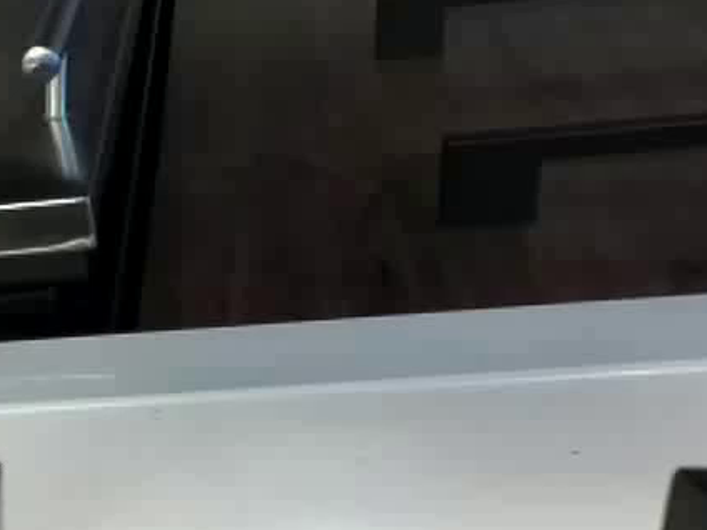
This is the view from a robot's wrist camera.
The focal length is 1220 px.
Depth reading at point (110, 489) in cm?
37.5 centimetres.
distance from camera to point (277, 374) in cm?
36.9 centimetres.
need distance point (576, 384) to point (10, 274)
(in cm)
18.0 centimetres.
